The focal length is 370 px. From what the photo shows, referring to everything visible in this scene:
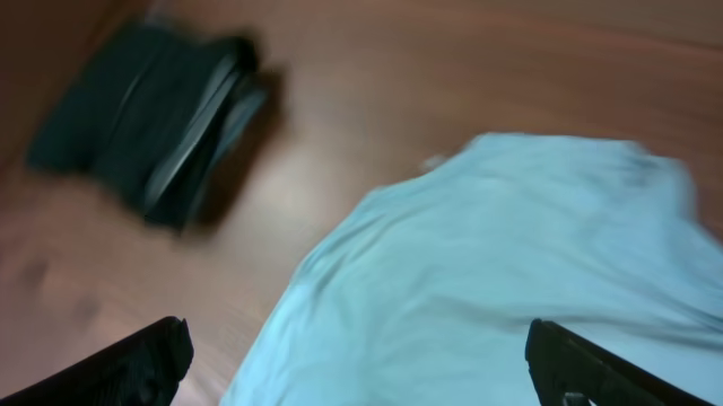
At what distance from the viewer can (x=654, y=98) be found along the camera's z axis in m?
0.444

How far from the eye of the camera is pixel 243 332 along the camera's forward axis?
46.6cm

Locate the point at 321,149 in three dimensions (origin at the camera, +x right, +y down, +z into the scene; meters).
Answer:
(-0.052, -0.074, 0.518)

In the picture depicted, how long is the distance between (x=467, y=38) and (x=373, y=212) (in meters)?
0.286

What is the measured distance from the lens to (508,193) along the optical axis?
447 mm

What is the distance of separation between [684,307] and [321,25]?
0.595 metres

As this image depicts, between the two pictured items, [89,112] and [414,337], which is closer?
[414,337]

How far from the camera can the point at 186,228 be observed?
0.525m

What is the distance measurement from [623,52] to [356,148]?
14.41 inches

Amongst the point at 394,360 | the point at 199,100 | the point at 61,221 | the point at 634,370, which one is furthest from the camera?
the point at 61,221

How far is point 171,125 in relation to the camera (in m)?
0.453

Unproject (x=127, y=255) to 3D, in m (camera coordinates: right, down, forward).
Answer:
(-0.339, 0.079, 0.534)

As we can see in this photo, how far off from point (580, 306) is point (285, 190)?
0.385 meters

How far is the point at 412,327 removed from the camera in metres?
0.426

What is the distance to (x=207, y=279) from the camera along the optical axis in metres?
0.497

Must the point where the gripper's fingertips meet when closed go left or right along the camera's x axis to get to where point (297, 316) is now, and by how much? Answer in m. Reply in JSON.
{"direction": "left", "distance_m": 0.075}

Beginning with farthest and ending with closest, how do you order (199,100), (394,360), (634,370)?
(199,100) > (394,360) > (634,370)

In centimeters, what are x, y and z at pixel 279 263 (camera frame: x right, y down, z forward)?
(-10.3, 8.1, 48.2)

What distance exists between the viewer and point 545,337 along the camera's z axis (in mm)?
87

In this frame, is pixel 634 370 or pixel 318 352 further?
pixel 318 352

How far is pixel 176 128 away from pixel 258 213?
0.150 m

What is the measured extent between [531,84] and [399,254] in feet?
0.936

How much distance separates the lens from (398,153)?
49.2 cm

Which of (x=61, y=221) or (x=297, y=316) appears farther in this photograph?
(x=61, y=221)

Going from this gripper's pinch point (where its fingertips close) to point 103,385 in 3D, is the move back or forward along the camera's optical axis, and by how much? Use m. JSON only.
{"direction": "back", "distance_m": 0.030}

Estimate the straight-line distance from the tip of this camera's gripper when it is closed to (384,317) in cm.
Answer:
35.7

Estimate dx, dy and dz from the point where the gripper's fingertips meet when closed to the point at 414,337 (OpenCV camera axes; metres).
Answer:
(0.065, 0.122, 0.327)
